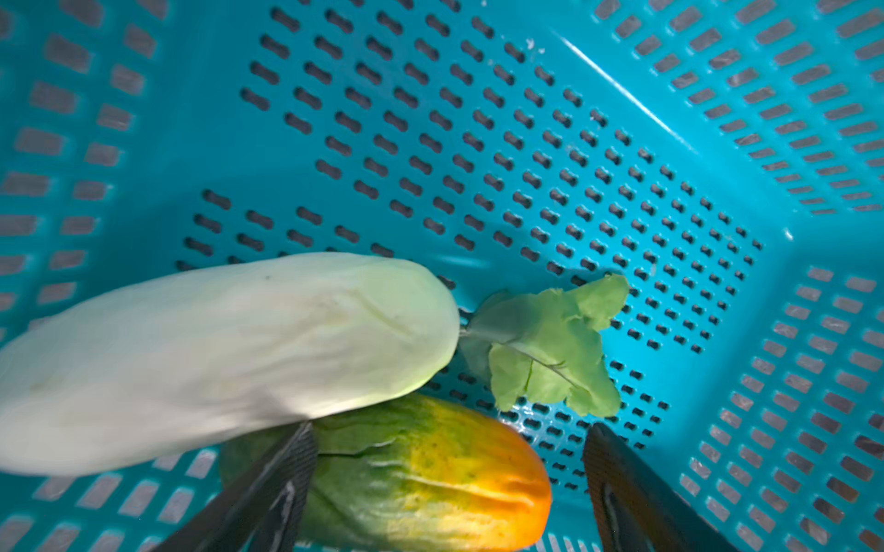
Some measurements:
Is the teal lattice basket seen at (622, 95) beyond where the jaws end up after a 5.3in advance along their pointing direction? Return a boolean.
false
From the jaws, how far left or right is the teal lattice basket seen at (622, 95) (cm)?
right: 8.2
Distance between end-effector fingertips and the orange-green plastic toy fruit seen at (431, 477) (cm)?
1.7
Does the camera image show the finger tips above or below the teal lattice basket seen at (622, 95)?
below
